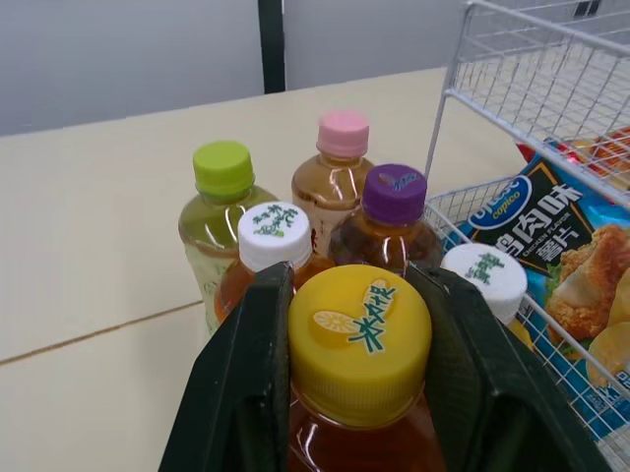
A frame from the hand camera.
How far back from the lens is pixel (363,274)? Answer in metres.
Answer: about 0.093 metres
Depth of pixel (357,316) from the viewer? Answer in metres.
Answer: about 0.082 metres
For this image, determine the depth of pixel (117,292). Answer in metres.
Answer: about 0.328 metres
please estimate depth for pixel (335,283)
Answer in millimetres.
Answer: about 91 millimetres
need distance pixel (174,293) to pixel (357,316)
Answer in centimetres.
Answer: about 27.6 centimetres
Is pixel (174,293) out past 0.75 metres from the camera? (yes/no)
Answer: no
